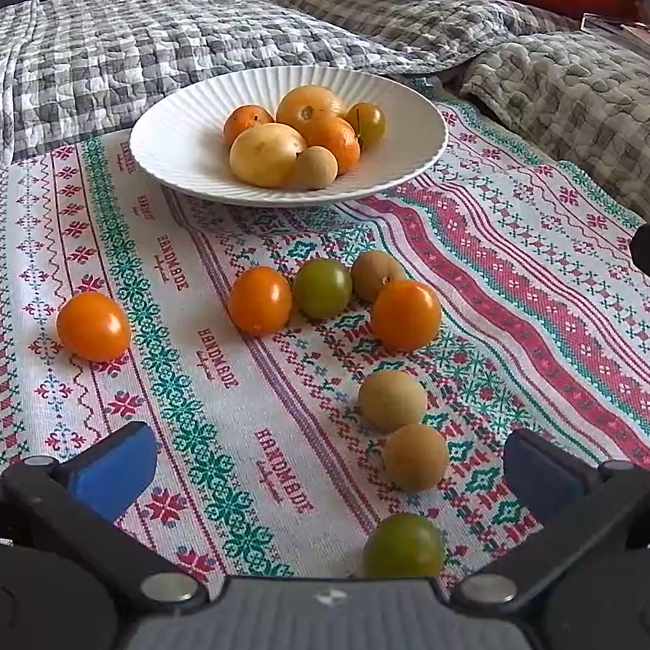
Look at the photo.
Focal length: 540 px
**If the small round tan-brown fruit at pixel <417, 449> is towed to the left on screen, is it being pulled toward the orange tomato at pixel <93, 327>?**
Yes.

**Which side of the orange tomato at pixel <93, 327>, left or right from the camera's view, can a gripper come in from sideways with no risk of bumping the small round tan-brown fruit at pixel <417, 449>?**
Left.

